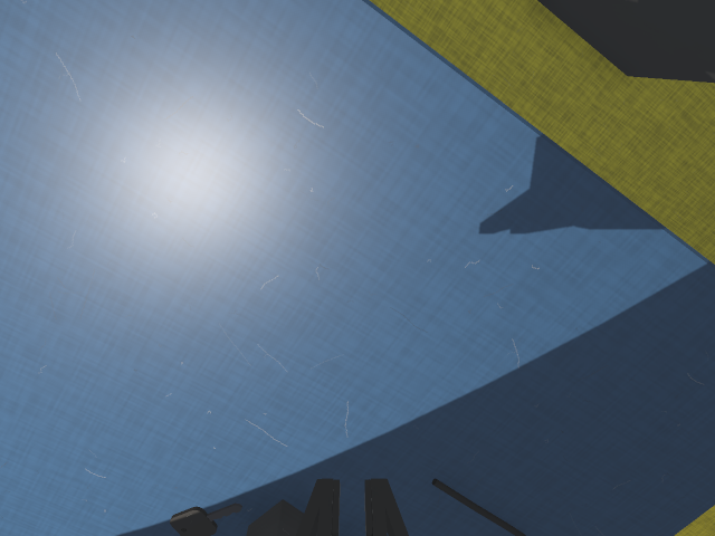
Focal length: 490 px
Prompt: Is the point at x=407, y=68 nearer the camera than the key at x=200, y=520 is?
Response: yes

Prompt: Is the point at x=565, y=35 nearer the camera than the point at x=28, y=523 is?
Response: no

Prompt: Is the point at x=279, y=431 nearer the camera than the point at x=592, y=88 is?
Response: yes

